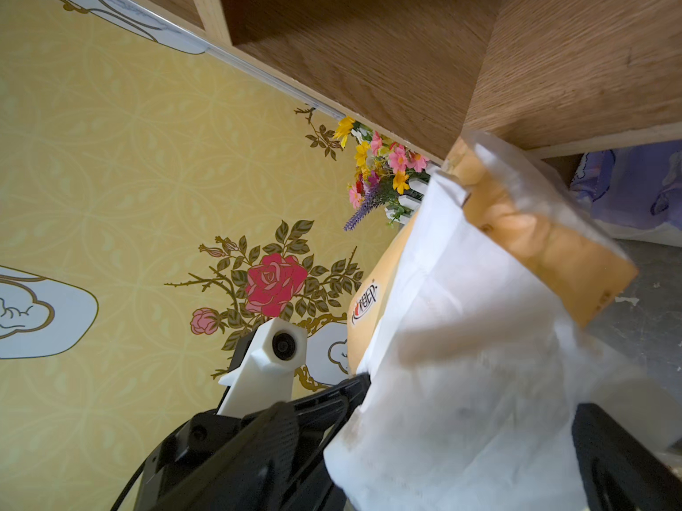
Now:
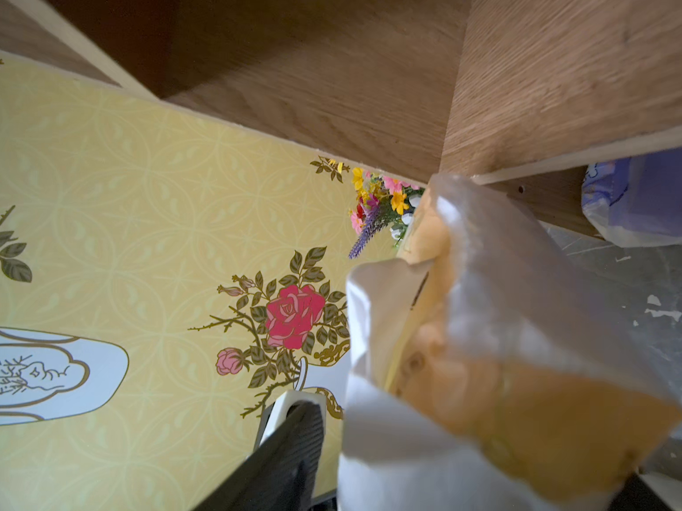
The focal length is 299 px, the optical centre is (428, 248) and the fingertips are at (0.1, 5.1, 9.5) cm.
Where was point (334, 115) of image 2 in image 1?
[375, 86]
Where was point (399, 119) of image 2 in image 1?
[428, 100]
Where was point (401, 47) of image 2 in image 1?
[437, 38]
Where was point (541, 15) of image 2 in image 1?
[563, 33]
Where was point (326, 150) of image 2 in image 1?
[365, 115]
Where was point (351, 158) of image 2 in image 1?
[385, 126]
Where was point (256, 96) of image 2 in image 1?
[313, 57]
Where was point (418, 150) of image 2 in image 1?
[440, 129]
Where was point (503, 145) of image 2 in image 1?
[522, 132]
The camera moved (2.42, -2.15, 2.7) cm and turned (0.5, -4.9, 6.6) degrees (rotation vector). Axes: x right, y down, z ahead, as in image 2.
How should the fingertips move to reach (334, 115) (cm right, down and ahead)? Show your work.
Match in image 1: (375, 86)
Lens distortion: small
Without the rotation = (375, 86) rotated by (-0.5, 4.9, -6.6) degrees = (383, 97)
Shift in x = 383 − 334 = 49 px
Pixels from centre = 383 − 428 = -45 px
Depth = (focal length × move right − pixels from centre × move ahead) / shift = (299 × 2.42 − (-45) × 2.7) / 49 = (723.58 − (-121.5)) / 49 = 845.08 / 49 = 17.2 cm
Right of the camera ≈ -5.5 cm
Down from the camera ≈ -7.2 cm
Offset = (right, down, depth) − fingertips = (-5.5, -7.2, 17.2) − (0.1, 5.1, 9.5) = (-5.6, -12.3, 7.7) cm
Would closing now pinch that exact spot? no
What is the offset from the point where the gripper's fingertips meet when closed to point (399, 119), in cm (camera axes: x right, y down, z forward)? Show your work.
Match in image 1: (428, 100)
Lens distortion: small
Without the rotation = (428, 100) rotated by (-0.5, 4.9, -6.6) degrees = (437, 103)
Shift in x = 437 − 399 = 38 px
Pixels from centre = 437 − 428 = 9 px
Depth = (focal length × move right − pixels from centre × move ahead) / shift = (299 × 2.42 − 9 × 2.7) / 38 = (723.58 − 24.3) / 38 = 699.28 / 38 = 18.4 cm
Right of the camera ≈ -1.8 cm
Down from the camera ≈ -7.4 cm
Offset = (right, down, depth) − fingertips = (-1.8, -7.4, 18.4) − (0.1, 5.1, 9.5) = (-1.9, -12.5, 8.9) cm
Would closing now pinch that exact spot? no
